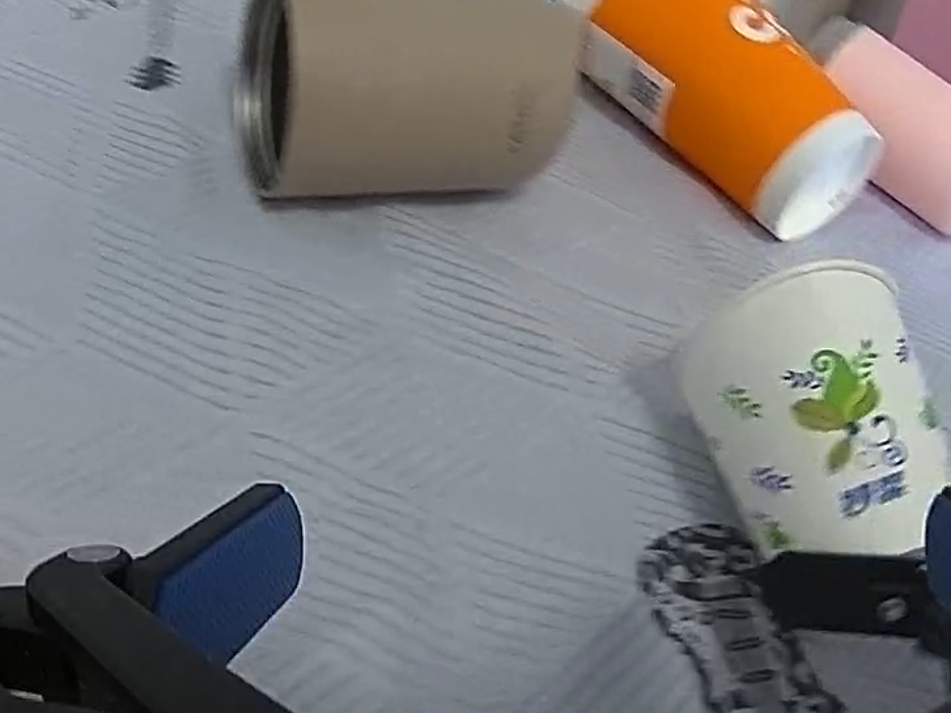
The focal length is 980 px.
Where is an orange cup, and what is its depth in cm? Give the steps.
Location: (722, 72)
Endpoints: (658, 136), (775, 18)
Size in pixels = √((775 - 658)² + (136 - 18)²) = 166 px
Real size ≈ 6.9 cm
Depth = focal length · real size / size in pixels = 980 · 6.9 / 166 = 40.7 cm
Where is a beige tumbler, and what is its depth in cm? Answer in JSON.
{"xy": [397, 86], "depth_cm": 28.7}
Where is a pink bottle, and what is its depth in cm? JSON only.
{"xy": [924, 126], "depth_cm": 42.8}
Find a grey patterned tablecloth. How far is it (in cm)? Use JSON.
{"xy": [3, 310], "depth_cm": 24.1}
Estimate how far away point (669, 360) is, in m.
0.317
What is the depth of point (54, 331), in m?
0.243
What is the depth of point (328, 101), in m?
0.276
